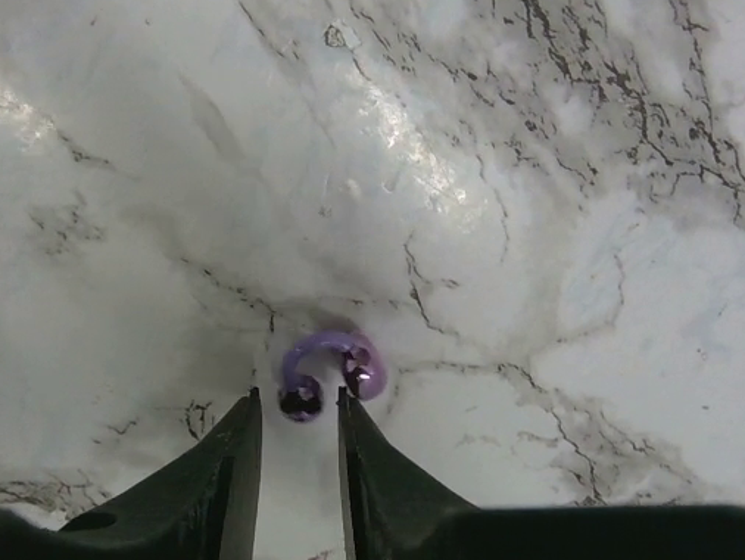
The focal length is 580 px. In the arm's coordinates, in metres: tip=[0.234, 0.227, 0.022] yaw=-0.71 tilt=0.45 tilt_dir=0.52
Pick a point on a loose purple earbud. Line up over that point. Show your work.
Loose purple earbud: at (364, 375)
Where the gripper would land: (294, 391)
Offset right in the picture: about 0.019 m
Offset up in the picture: about 0.004 m
Picture right, in the arm's axes = (cos(yaw), sin(yaw)) = (cos(-0.71), sin(-0.71)) = (0.758, -0.652)
Picture up, in the arm's axes = (-sin(yaw), cos(yaw)) = (0.652, 0.758)
Move = offset right * picture right + offset up * picture up = 0.019 * (0.758, -0.652) + 0.004 * (0.652, 0.758) = (0.017, -0.009) m
Goal = tip + move = (0.234, 0.227) + (0.017, -0.009) = (0.251, 0.218) m
Length of the move = sqrt(0.017^2 + (-0.009)^2) = 0.019 m
Lined up before the move (within 0.02 m)? 0.019 < 0.02, so yes
